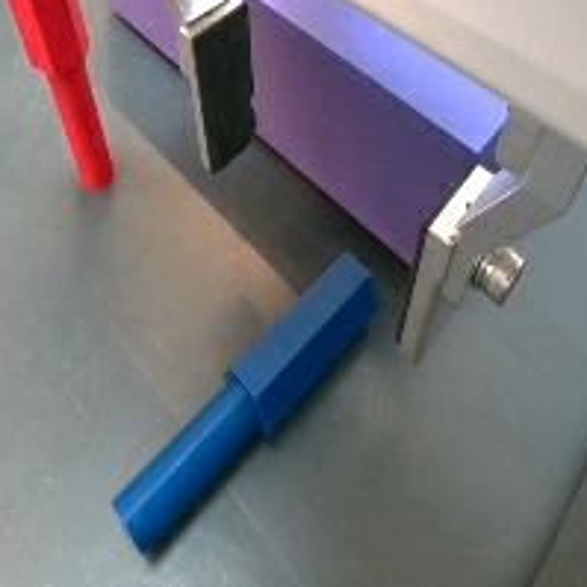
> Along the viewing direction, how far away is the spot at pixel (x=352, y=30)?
17.3 cm
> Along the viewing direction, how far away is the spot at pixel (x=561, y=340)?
17.7 cm
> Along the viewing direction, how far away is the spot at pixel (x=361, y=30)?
17.3 cm
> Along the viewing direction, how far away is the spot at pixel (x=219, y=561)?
13.5 cm
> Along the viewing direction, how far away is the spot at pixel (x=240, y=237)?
19.6 cm
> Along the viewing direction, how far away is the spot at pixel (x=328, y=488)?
14.7 cm
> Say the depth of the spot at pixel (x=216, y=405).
14.0 cm
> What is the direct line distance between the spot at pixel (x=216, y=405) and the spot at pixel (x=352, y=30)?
11.3 cm
